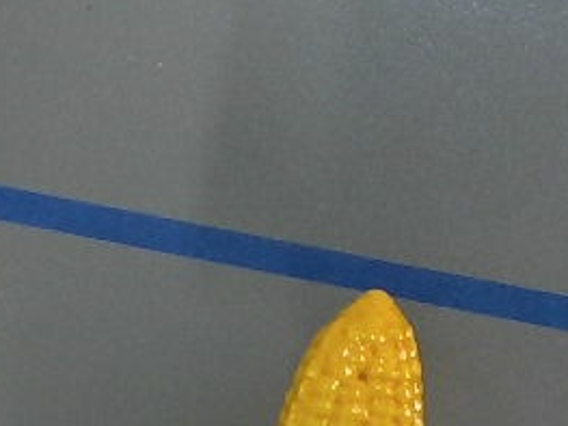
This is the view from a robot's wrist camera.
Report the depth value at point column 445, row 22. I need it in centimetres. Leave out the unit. 29.6
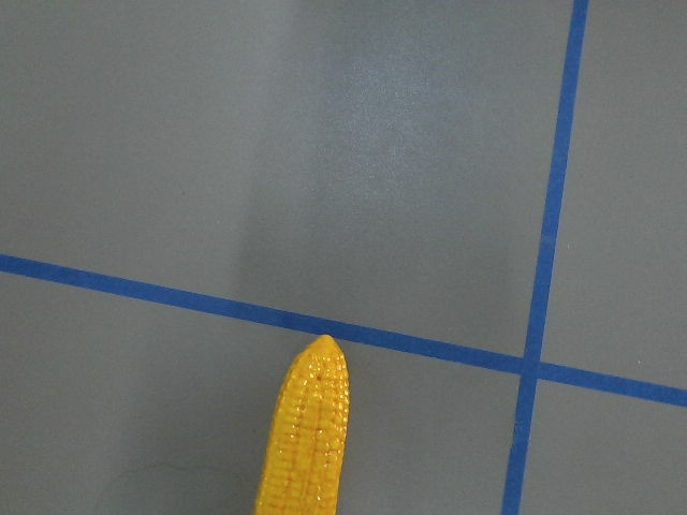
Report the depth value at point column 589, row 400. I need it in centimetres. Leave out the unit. 29.0
